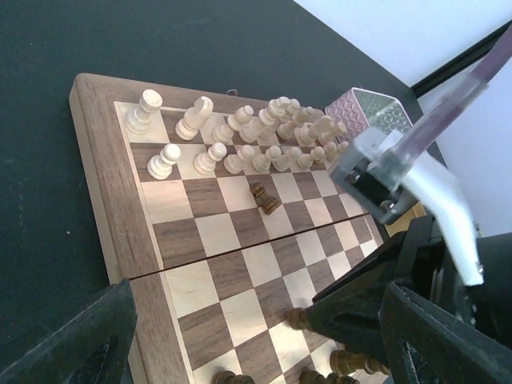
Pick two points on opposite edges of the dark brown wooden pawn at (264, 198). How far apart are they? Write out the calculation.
Physical size ~ 2.8 cm
Opposite edges: (251, 185), (275, 209)
Size in pixels = sqrt((275 - 251)**2 + (209 - 185)**2) = 34 px
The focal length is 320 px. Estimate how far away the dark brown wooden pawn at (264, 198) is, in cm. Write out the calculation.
Depth = focal length * physical size / size in pixels = 320 * 2.8 / 34 = 26.4 cm
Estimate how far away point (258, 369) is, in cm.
20.1
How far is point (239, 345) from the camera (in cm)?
20.0
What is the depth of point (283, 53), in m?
0.456
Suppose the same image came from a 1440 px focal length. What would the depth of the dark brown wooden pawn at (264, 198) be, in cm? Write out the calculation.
Depth = focal length * physical size / size in pixels = 1440 * 2.8 / 34 = 118.6 cm
